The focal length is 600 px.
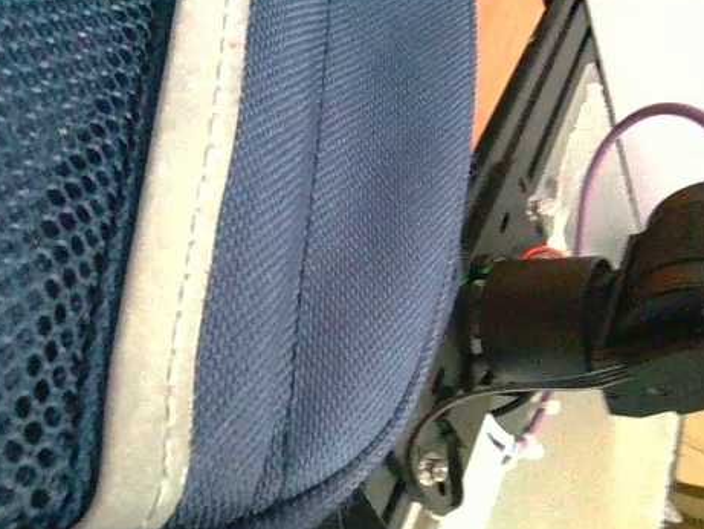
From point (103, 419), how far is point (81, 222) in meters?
0.022

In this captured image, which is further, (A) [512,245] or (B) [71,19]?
(A) [512,245]

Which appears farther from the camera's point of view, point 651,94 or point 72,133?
point 651,94

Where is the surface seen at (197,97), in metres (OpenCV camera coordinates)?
(-0.018, -0.020, 0.070)

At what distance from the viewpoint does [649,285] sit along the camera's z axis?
0.772 feet

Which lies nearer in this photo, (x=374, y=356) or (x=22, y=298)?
(x=22, y=298)

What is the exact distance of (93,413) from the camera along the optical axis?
5.9 cm

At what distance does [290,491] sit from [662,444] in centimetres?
72.5

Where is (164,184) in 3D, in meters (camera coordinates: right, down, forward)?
(-0.021, -0.009, 0.066)

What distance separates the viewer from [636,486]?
1.940ft

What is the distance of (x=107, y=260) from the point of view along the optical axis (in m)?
0.064

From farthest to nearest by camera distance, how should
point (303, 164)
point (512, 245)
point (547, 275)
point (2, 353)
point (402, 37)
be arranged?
point (512, 245) > point (547, 275) > point (402, 37) > point (303, 164) > point (2, 353)

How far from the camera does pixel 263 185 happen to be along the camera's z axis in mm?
74

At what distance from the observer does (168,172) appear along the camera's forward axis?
0.067 m

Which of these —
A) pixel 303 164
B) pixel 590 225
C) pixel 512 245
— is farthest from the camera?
pixel 590 225

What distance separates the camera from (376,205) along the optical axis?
3.60 inches

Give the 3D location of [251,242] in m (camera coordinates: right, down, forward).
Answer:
(-0.012, -0.003, 0.071)

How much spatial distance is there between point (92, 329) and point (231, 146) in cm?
2.7

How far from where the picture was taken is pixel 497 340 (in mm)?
292

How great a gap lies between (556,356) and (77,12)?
250mm

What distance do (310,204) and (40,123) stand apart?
3.5 centimetres

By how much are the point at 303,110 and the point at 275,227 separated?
0.057 ft

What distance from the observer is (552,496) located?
0.415 meters
